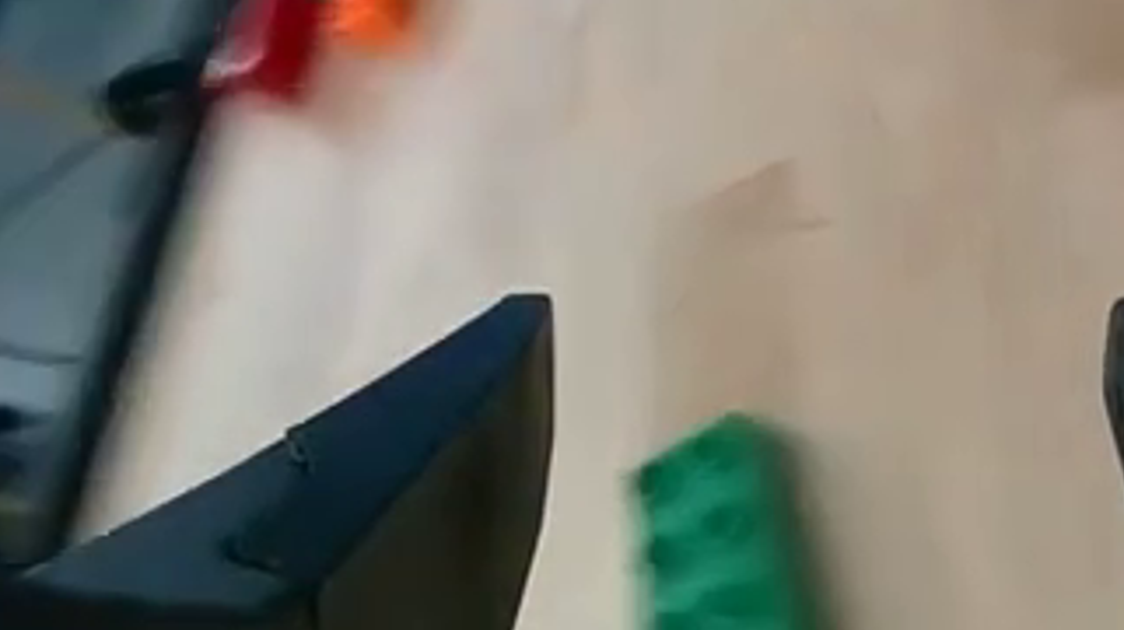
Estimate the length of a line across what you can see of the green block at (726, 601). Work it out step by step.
Real size ~ 3.4 cm
Edges: (646, 618), (810, 584)
Size in the image = sqrt((810 - 646)**2 + (618 - 584)**2) = 167 px
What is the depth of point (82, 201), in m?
3.48
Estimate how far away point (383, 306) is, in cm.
38.6
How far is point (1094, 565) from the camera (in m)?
0.19
